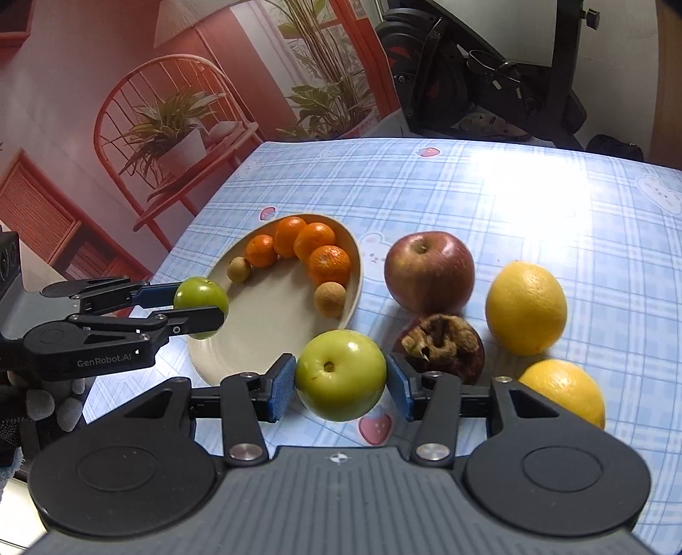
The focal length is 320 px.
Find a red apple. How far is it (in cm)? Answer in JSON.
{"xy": [429, 267], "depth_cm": 19.9}
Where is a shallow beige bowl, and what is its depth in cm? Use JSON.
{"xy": [273, 316], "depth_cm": 30.1}
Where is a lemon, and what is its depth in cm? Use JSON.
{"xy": [527, 299], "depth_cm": 16.3}
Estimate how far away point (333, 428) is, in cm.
22.2
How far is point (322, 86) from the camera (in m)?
0.842
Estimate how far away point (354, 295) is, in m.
0.261
